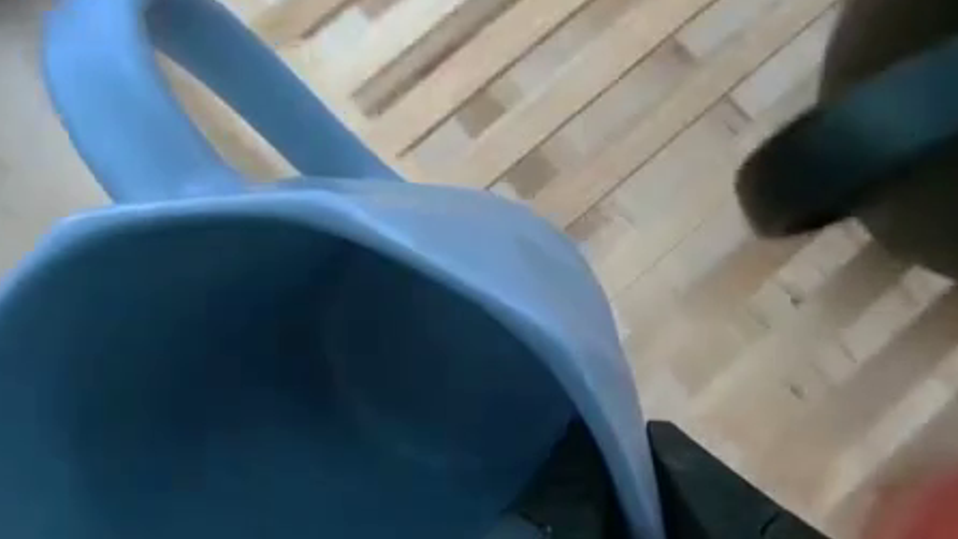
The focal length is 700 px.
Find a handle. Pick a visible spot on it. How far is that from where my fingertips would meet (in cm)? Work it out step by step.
Where the fingertips would meet: pixel (623, 453), depth ≈ 10.9 cm
Handle: pixel (843, 142), depth ≈ 15.0 cm
Ahead = object depth - fingertip depth = 15.0 - 10.9 = 4.1 cm
Right of the fingertips ≈ 5.2 cm
Down from the fingertips ≈ -6.0 cm
Distance = sqrt(ahead^2 + right^2 + down^2) = sqrt(4.1^2 + 5.2^2 + (-6.0)^2) = 8.9 cm
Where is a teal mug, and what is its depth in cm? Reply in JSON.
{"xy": [271, 379], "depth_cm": 13.1}
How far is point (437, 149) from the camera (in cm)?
37.8
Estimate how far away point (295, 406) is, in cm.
13.5
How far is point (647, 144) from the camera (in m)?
0.367
